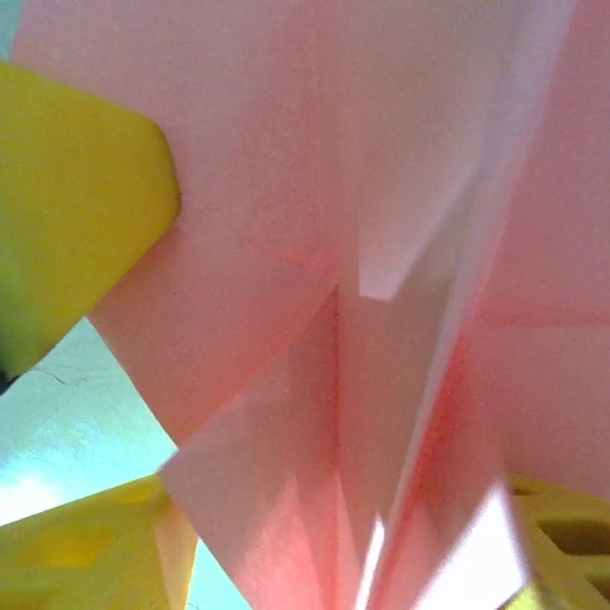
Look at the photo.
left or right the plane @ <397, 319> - Right
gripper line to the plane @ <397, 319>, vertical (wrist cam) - 0.036 meters up
